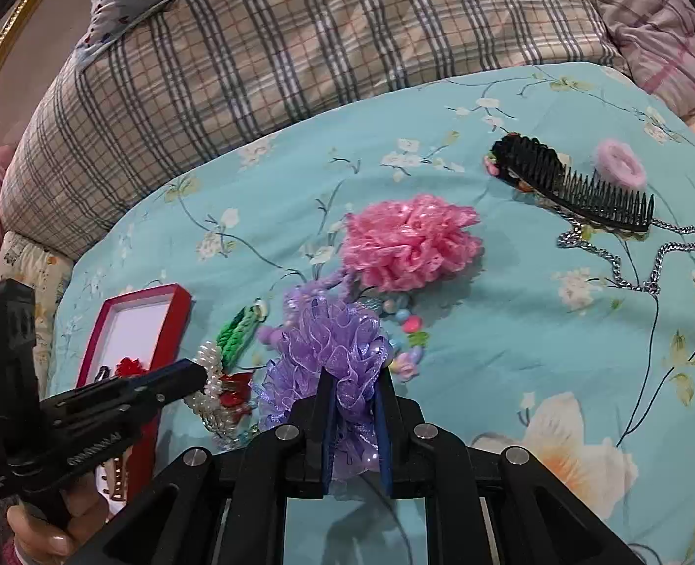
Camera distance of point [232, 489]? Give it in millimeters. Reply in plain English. Point [232, 489] appears at a camera distance of 60 mm.
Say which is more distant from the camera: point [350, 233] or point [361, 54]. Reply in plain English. Of point [350, 233] and point [361, 54], the one with the larger depth is point [361, 54].
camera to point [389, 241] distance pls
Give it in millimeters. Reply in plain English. In camera coordinates, point [389, 241] has a depth of 179 mm.
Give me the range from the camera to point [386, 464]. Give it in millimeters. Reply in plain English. The distance from the camera to point [386, 464] is 70 mm.
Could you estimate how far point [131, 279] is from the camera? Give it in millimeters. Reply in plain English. From the viewpoint of this photo, point [131, 279] is 386 mm away.
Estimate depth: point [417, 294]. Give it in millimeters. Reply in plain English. The z-distance from the camera to point [417, 294] is 198 mm.
